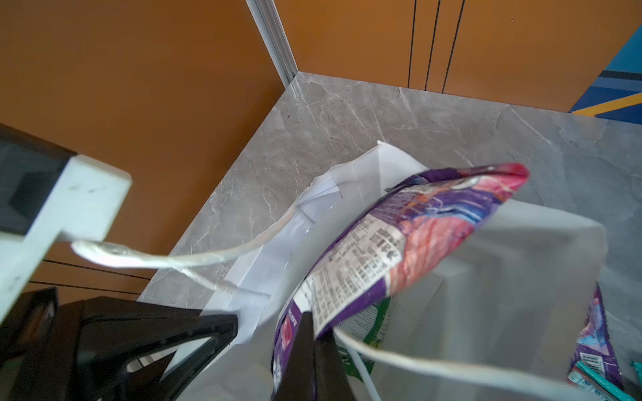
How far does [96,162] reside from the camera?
9.4 centimetres

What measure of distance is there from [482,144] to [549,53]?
14.5cm

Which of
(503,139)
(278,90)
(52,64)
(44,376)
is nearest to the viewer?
(44,376)

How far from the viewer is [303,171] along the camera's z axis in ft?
1.659

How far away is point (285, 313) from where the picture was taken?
0.325 feet

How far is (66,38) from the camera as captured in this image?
1.048ft

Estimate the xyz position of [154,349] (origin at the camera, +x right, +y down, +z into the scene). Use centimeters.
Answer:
(-8.0, 7.3, 11.4)

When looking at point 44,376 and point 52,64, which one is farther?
point 52,64

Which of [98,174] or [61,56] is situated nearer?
[98,174]

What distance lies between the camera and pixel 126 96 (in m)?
0.395

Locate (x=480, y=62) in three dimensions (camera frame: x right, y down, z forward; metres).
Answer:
(0.300, -0.221, 0.404)

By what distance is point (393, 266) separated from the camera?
0.074 meters

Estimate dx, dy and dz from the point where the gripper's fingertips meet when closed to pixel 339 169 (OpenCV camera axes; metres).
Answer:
(0.019, -0.066, 0.061)

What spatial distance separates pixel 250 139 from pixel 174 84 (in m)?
0.201

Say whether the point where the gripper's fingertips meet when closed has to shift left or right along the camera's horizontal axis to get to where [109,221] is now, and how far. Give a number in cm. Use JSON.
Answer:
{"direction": "left", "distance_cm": 8.4}

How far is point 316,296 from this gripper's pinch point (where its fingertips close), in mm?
17

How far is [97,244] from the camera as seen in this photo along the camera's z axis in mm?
92

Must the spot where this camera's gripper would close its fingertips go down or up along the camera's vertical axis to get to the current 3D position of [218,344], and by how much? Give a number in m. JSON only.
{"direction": "down", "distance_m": 0.041}

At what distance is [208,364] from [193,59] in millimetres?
510

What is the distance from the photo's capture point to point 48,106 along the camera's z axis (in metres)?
0.328

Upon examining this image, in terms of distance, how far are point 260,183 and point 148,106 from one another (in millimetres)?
251

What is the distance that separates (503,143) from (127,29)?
0.665m

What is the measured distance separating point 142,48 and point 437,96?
575mm

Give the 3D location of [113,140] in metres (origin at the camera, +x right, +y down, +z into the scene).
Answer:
(-0.355, -0.090, 0.400)

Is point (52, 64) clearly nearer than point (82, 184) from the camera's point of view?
No

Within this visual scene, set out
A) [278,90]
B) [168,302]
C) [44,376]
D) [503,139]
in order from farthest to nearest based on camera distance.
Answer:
[278,90], [168,302], [503,139], [44,376]

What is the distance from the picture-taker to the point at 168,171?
1.616 ft
